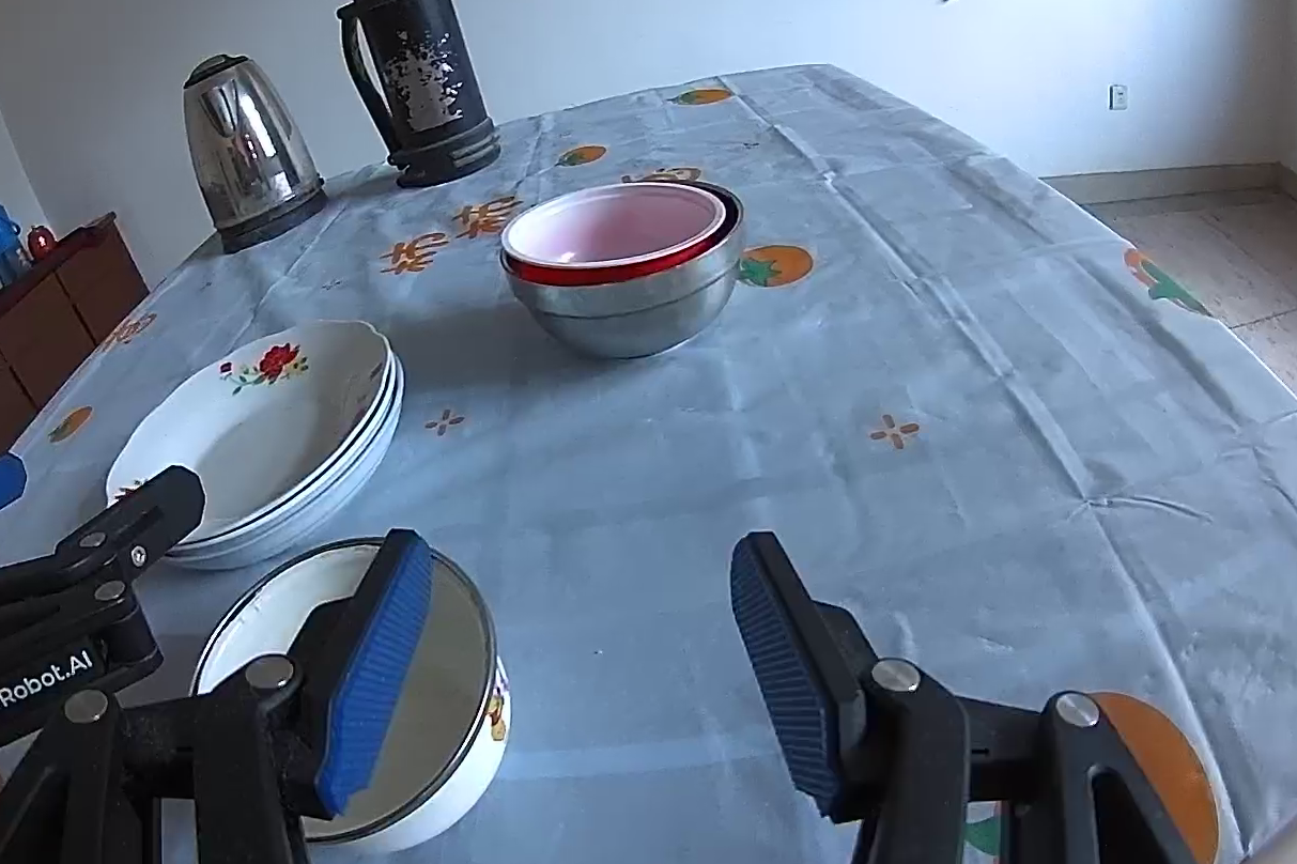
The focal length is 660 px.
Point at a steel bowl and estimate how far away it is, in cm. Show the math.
Location: (644, 315)
Endpoints: (535, 318), (742, 246)
Size in pixels = √((742 - 535)² + (318 - 246)²) = 219 px
Physical size ≈ 10.6 cm
Depth = focal length × physical size / size in pixels = 660 × 10.6 / 219 = 31.9 cm
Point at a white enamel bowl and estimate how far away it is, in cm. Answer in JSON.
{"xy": [465, 721], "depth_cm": 15.7}
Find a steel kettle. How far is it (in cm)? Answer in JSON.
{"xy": [258, 175], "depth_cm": 73.1}
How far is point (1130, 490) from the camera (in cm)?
18.7
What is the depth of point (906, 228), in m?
0.39
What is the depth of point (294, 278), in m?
0.59
